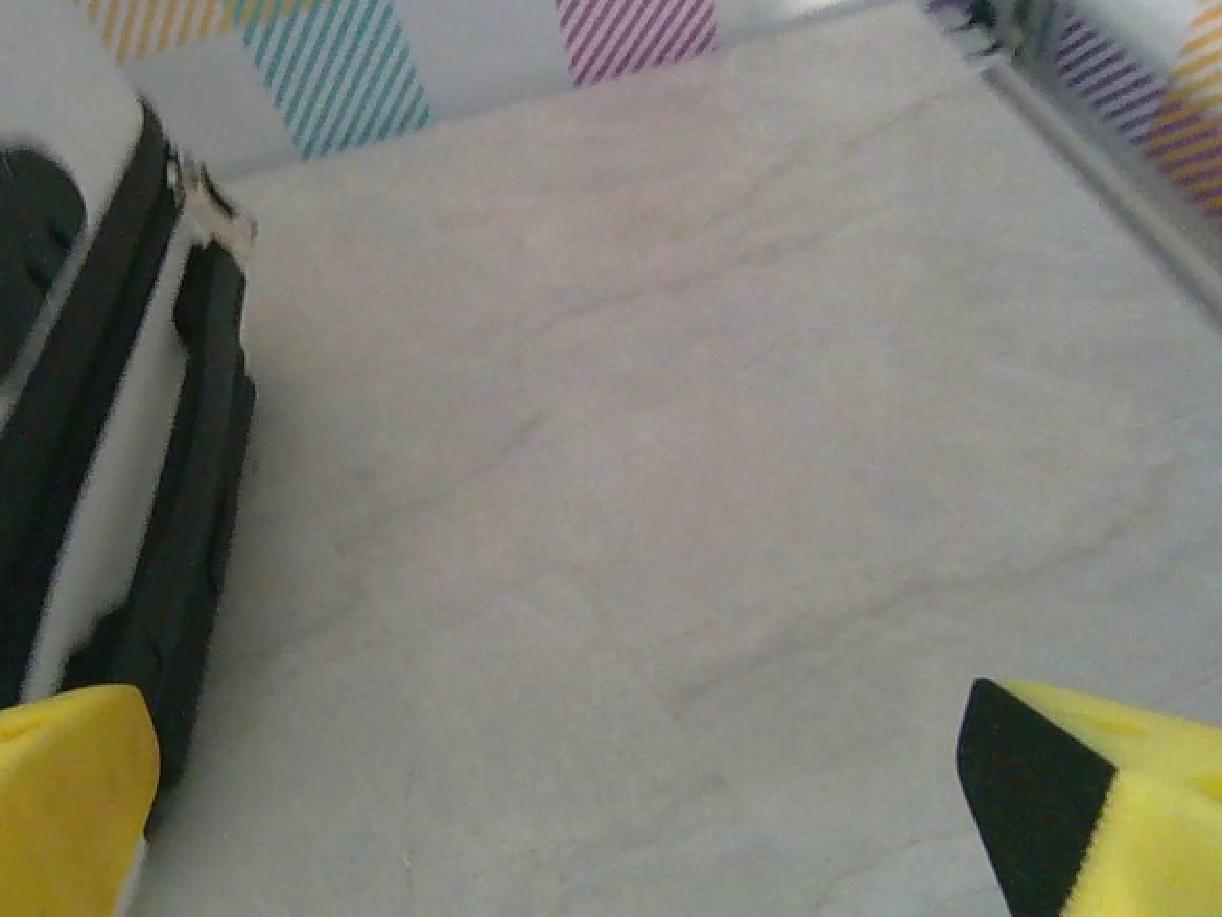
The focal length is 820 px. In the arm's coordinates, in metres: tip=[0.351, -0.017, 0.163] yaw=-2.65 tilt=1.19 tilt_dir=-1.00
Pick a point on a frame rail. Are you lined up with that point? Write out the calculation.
Frame rail: pixel (1118, 145)
Spot straight below the gripper: below the image
Gap right in the image ≈ 0.239 m
Gap up in the image ≈ 0.312 m
Image right, in the arm's axes = (cos(yaw), sin(yaw)) = (cos(-2.65), sin(-2.65)) = (-0.882, -0.472)
Image up, in the arm's axes = (-sin(yaw), cos(yaw)) = (0.472, -0.882)
Move = gap right × image right + gap up × image up = 0.239 × (-0.882, -0.472) + 0.312 × (0.472, -0.882) = (-0.064, -0.388) m
New position = tip + move = (0.351, -0.017) + (-0.064, -0.388) = (0.287, -0.405) m
Distance to move = √((-0.064)² + (-0.388)²) = 0.393 m
Lined up (within 0.02 m)? 0.393 ≥ 0.02, so no
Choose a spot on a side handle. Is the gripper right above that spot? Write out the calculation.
Side handle: pixel (199, 521)
Spot straight below the gripper: below the image
Gap right in the image ≈ -0.130 m
Gap up in the image ≈ 0.108 m
Image right, in the arm's axes = (cos(yaw), sin(yaw)) = (cos(-2.65), sin(-2.65)) = (-0.882, -0.472)
Image up, in the arm's axes = (-sin(yaw), cos(yaw)) = (0.472, -0.882)
Move = gap right × image right + gap up × image up = -0.130 × (-0.882, -0.472) + 0.108 × (0.472, -0.882) = (0.166, -0.034) m
New position = tip + move = (0.351, -0.017) + (0.166, -0.034) = (0.517, -0.051) m
Distance to move = √(0.166² + (-0.034)²) = 0.169 m
Lined up (within 0.02 m)? 0.169 ≥ 0.02, so no
